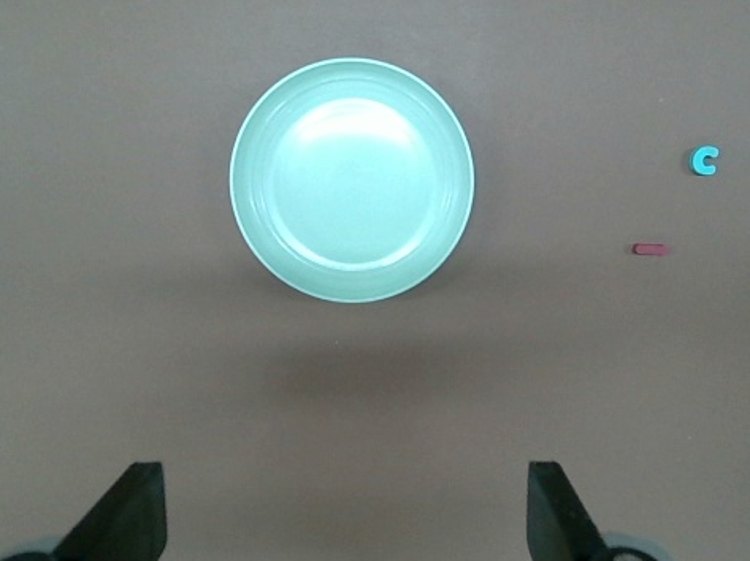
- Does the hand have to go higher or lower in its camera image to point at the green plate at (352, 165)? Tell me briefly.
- Direction: up.
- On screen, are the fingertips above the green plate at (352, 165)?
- No.
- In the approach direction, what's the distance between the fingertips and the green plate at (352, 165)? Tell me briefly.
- 14.2in along the approach axis.
